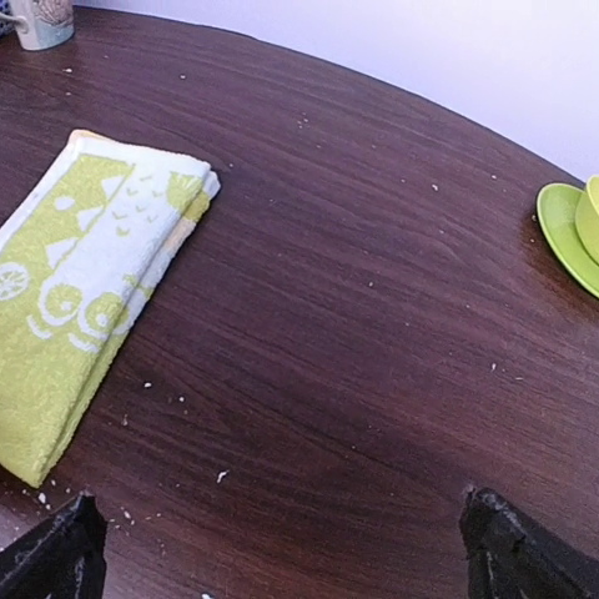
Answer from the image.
Operator: If someone accidentally deleted half the image and the towel at pixel (38, 318) survived, which half went, right or left?
Robot: right
Operator: Suppose a sheet of paper hides the photo's left half. Would most of the green saucer at pixel (559, 199) be hidden?
Robot: no
